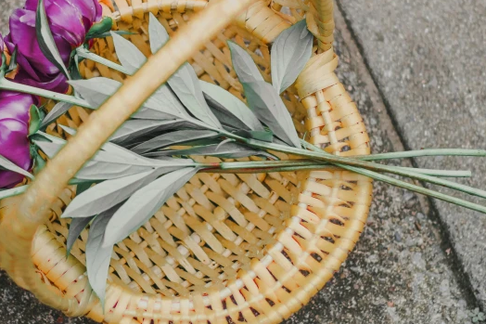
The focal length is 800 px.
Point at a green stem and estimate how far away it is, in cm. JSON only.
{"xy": [307, 166], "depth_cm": 73.9}
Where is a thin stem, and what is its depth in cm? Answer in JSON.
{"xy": [425, 153], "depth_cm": 72.0}
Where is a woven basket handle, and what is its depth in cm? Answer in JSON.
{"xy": [128, 103], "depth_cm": 58.2}
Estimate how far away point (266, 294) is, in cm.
77.0
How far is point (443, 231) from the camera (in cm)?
95.3
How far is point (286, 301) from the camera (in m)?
0.761
